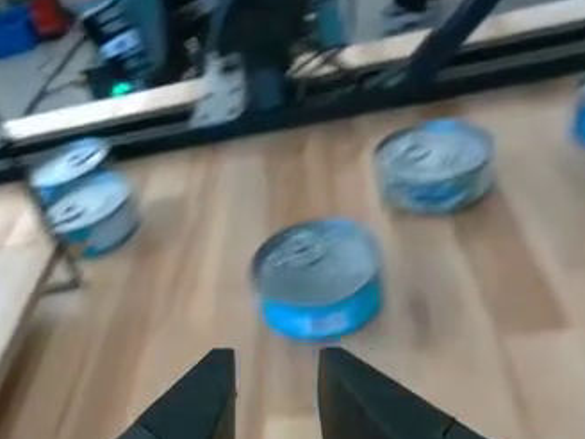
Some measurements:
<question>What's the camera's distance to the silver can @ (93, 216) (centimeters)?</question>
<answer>About 49.6 cm.</answer>
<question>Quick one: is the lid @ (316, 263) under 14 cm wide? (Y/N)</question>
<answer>Y</answer>
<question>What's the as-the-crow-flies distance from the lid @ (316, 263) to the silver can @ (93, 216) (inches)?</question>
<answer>Roughly 8.4 in.</answer>
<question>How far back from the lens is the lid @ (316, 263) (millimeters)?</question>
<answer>Looks like 378 mm.</answer>
